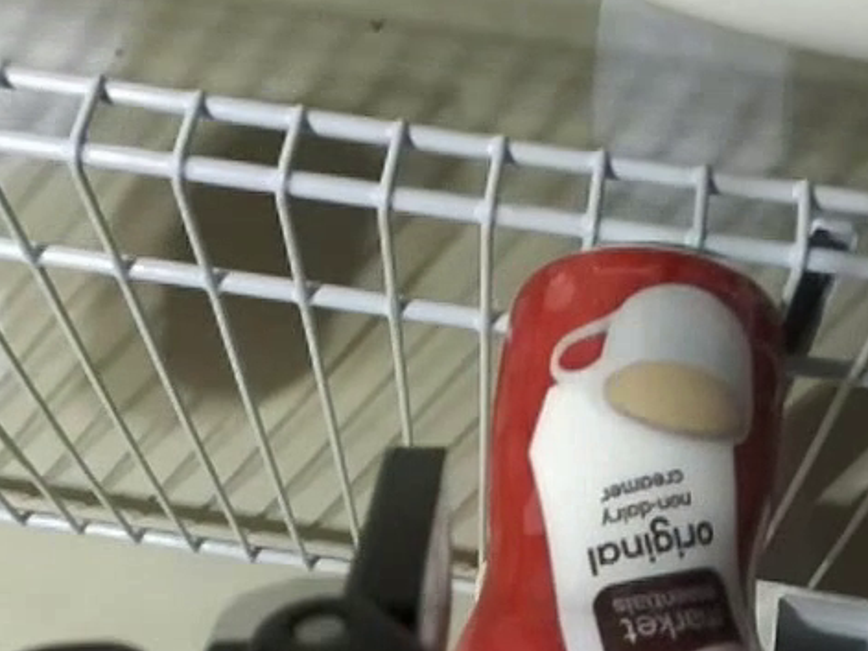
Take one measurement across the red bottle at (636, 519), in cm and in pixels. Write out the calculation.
Real size ≈ 6.0 cm
Opposite edges: (486, 497), (756, 537)
Size in the image = √((756 - 486)² + (537 - 497)²) = 273 px
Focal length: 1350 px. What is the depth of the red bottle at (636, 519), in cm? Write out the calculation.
Distance = focal length × real size / size in the image = 1350 × 6.0 / 273 = 29.7 cm
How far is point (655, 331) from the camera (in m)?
0.30
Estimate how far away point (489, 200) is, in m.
0.32
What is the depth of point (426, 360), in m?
0.64
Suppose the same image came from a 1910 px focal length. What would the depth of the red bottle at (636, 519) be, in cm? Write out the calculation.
Distance = focal length × real size / size in the image = 1910 × 6.0 / 273 = 42.0 cm
